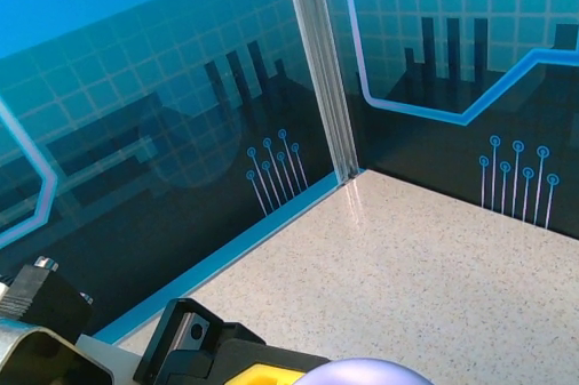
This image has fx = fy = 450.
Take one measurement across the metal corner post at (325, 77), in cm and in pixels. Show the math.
Actual size ≈ 5.2 cm
Edges: (312, 80), (339, 74)
Size in pixels = √((339 - 312)² + (80 - 74)²) = 28 px
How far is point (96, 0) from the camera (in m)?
0.583
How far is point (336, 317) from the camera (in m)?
0.645
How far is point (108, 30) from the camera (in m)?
0.604
